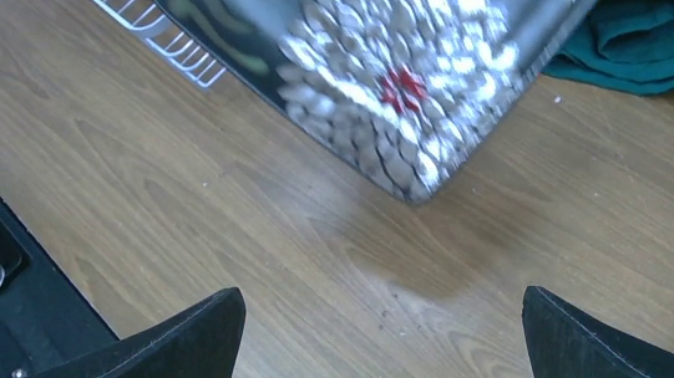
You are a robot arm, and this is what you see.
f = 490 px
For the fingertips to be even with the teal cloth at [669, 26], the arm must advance 310 mm.
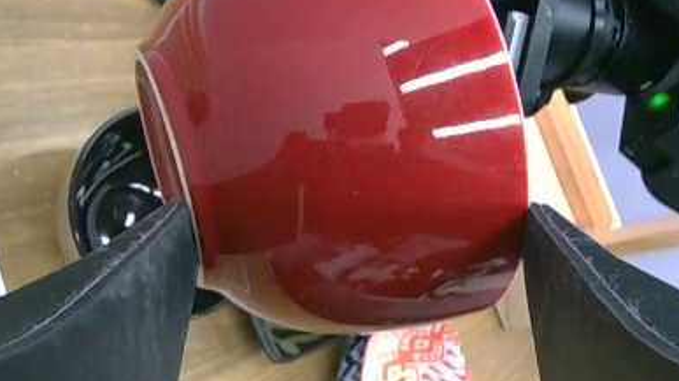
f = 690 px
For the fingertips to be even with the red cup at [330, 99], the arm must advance 8 mm.
